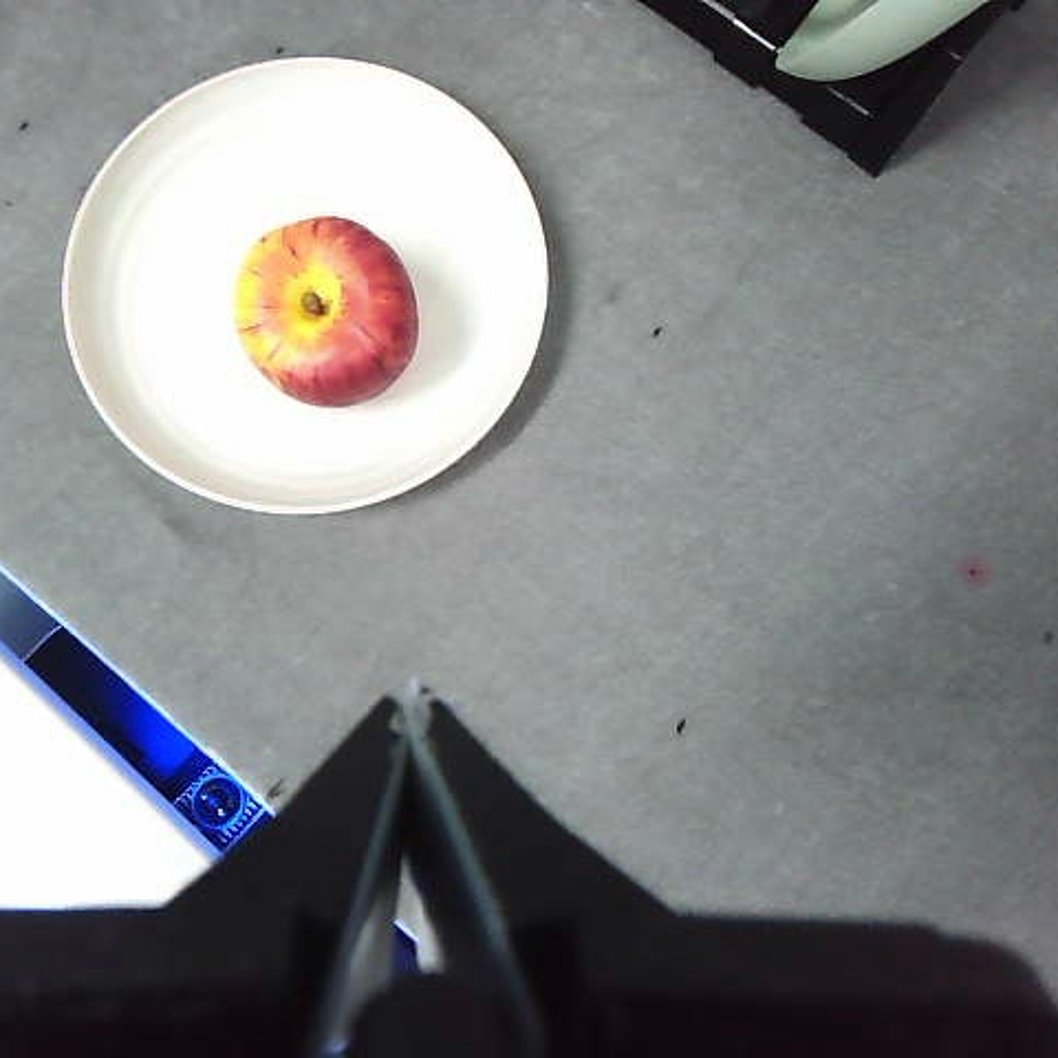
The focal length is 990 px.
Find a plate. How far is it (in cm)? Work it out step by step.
Pixel: (283, 142)
Edges: (62, 285), (547, 285)
Apparent span = 547 - 62 = 485 px
Actual span: about 20.1 cm
Depth = focal length * actual span / apparent span = 990 * 20.1 / 485 = 41.0 cm
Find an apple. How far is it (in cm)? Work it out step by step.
Pixel: (327, 307)
Edges: (296, 224), (355, 402)
Apparent span = sqrt((355 - 296)^2 + (402 - 224)^2) = 188 px
Actual span: about 7.0 cm
Depth = focal length * actual span / apparent span = 990 * 7.0 / 188 = 36.9 cm
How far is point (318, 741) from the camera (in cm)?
39.6
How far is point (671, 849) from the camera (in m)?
0.384
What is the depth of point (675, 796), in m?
0.387
